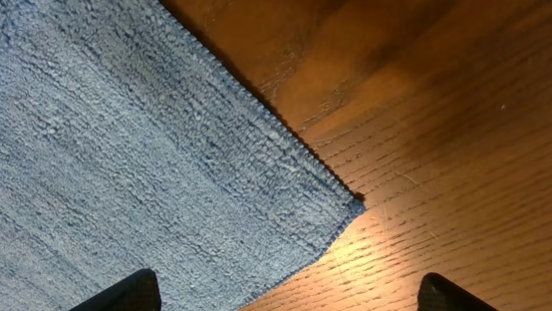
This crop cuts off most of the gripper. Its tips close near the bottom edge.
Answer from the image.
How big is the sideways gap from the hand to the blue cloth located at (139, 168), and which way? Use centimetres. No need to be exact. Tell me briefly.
7 centimeters left, more or less.

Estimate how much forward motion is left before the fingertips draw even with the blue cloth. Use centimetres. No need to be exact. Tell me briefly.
6 centimeters in the pointing direction.

